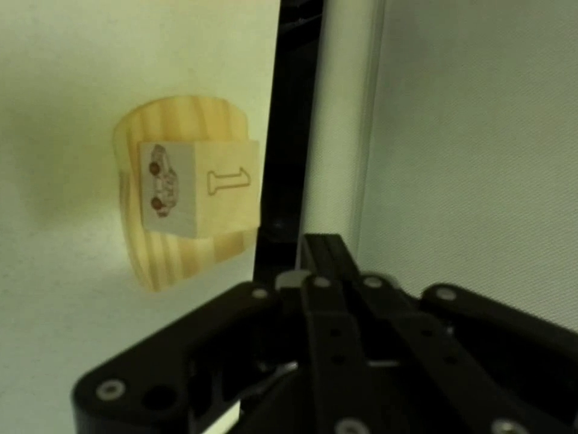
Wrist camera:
[request] Nudging the pale cubic wooden block at <199, 190> so it sits further from the image's vertical centre line means moving it which way, left or right?
[reply] left
[request] For someone behind the camera facing the same way, is the pale cubic wooden block at <199, 190> on their left-hand side?
[reply] yes
